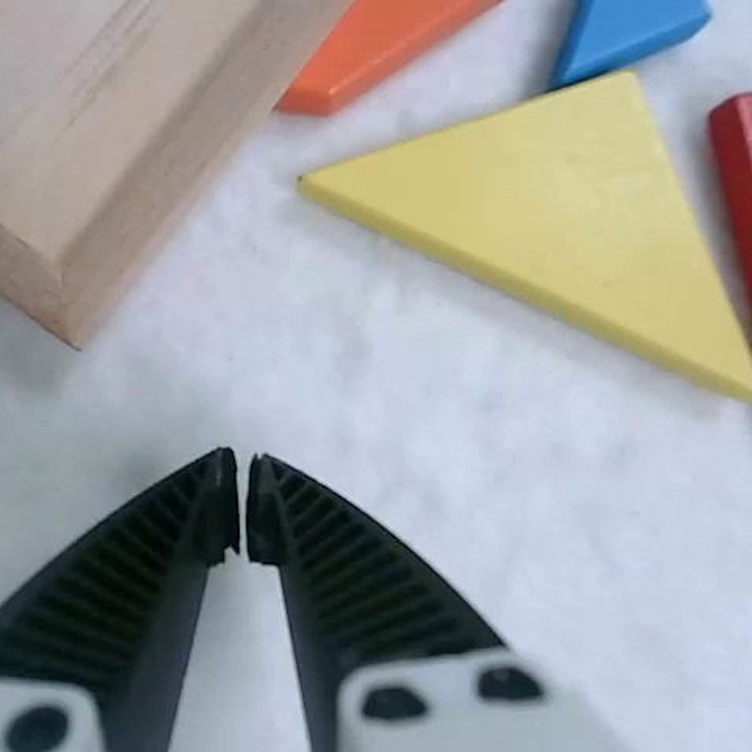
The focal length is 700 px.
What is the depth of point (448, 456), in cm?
14.7
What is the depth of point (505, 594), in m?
0.146
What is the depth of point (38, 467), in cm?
14.3
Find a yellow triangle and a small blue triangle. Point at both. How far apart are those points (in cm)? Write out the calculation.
Yellow triangle: pixel (552, 199), depth ~ 14.4 cm
Small blue triangle: pixel (614, 32), depth ~ 14.1 cm
Offset across the image ~ 3.4 cm
Depth offset = 14.4 - 14.1 = 0.3 cm
Distance = sqrt(offset across the image**2 + depth offset**2) = sqrt(3.4**2 + 0.3**2) = 3.4 cm
